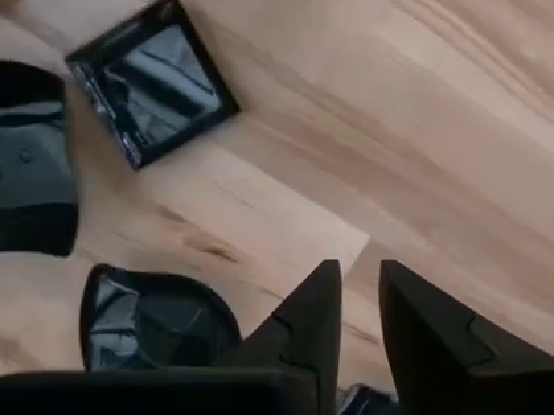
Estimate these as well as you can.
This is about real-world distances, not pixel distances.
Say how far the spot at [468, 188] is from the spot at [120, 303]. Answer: Around 18.8 centimeters.
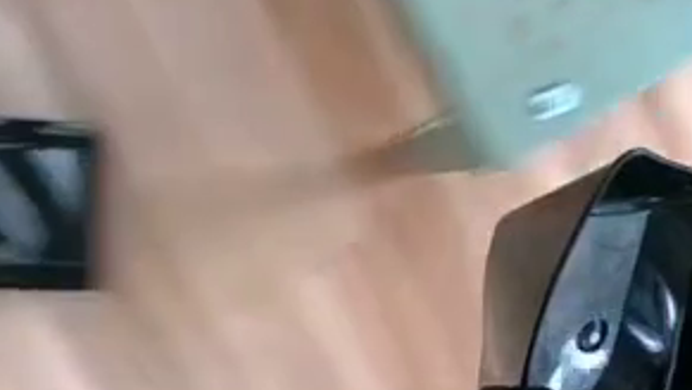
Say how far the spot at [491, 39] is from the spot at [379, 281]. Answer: Around 15.6 centimeters.
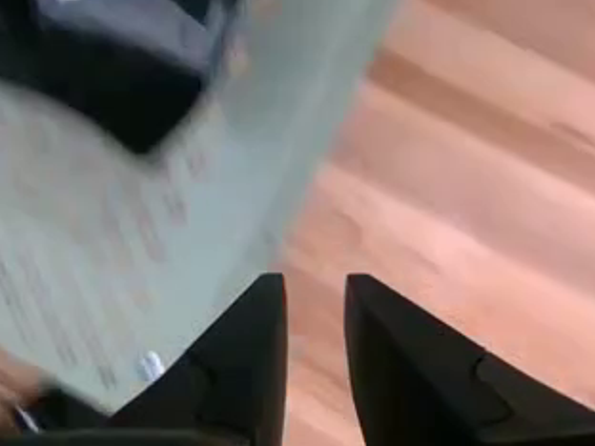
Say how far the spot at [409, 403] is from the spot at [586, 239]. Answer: Around 24.8 centimeters.
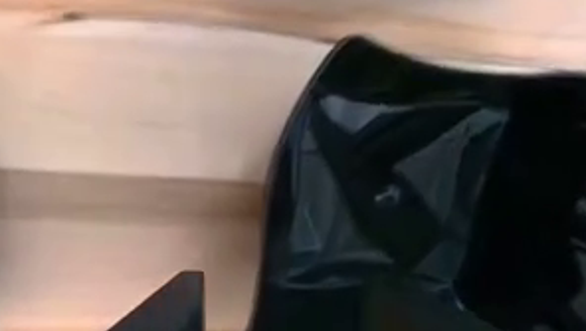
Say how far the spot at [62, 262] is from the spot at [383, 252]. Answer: Around 8.3 centimeters.
